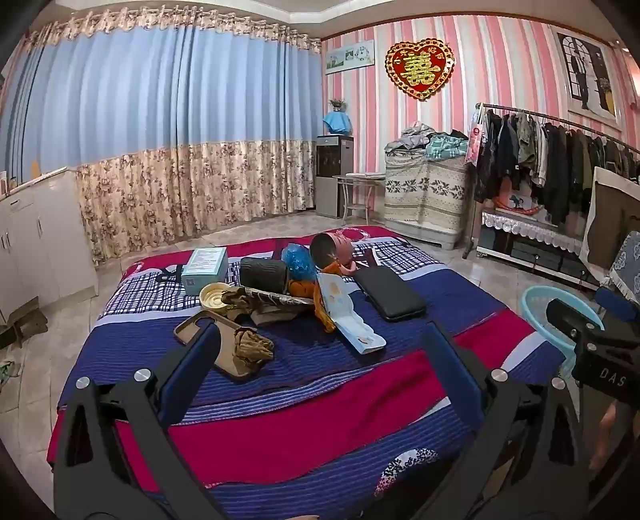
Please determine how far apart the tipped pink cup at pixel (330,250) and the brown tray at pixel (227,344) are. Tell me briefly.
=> It's about 27.4 cm.
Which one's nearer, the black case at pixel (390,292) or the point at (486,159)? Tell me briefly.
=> The black case at pixel (390,292) is closest.
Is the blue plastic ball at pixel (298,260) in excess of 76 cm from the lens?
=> nope
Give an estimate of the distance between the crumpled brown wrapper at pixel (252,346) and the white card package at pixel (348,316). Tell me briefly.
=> Roughly 15.1 cm.
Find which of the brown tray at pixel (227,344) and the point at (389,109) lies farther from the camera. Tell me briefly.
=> The point at (389,109) is deeper.
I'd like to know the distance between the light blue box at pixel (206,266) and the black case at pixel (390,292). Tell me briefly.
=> It's about 33.0 cm.
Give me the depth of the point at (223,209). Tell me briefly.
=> About 249.8 cm from the camera.
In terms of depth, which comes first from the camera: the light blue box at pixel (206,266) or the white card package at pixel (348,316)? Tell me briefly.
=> The nearer one is the white card package.
